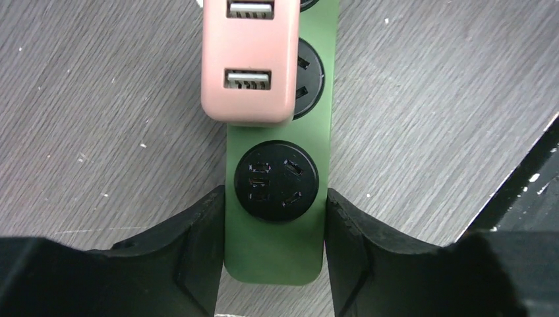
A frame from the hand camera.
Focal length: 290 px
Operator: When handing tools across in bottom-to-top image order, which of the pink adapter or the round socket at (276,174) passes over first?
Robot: the round socket
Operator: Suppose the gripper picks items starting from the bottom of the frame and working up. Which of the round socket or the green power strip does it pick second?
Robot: the round socket
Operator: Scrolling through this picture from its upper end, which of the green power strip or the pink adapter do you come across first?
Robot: the pink adapter
